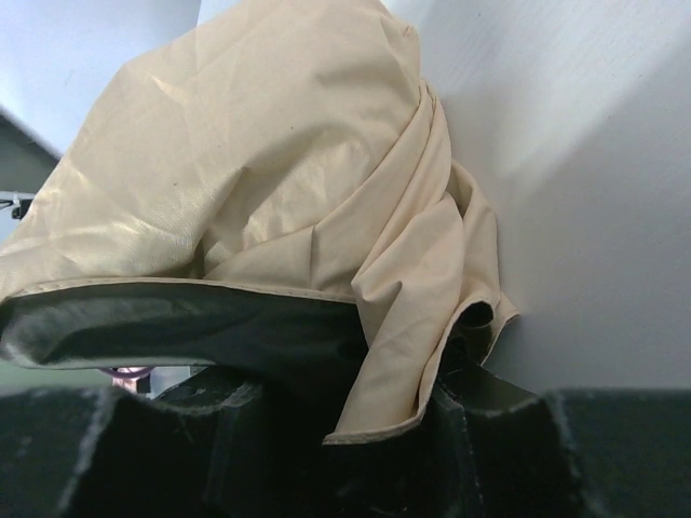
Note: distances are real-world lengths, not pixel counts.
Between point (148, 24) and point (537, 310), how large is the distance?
0.64 m

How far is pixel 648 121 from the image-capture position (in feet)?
0.31

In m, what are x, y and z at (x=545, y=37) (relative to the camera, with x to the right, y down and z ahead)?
(0.058, -0.061, 0.120)

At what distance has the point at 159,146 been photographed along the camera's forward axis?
0.10 meters

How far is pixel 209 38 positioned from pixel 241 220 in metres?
0.05

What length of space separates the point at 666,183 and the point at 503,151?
4.8 centimetres

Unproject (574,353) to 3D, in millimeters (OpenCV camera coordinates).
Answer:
(60, 26, 107)

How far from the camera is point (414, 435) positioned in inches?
3.23

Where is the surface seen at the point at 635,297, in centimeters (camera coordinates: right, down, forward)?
(6.7, 1.1, 9.5)

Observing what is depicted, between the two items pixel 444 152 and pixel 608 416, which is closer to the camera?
pixel 608 416

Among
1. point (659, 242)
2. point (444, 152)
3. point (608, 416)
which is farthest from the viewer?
point (444, 152)

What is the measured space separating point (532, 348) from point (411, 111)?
0.07 m

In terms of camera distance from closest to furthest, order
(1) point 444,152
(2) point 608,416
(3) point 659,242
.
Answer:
(2) point 608,416 → (3) point 659,242 → (1) point 444,152

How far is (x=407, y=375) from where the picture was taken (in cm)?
9.0

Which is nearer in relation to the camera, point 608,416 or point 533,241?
point 608,416

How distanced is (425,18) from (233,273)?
0.430 ft

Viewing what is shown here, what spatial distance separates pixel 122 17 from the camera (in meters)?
0.56

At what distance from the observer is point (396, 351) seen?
0.09m

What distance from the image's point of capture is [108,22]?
556 mm

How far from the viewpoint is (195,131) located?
10.2 centimetres

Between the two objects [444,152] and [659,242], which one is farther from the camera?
[444,152]

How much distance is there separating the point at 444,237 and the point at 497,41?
73mm

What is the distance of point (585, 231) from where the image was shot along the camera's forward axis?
0.11 meters
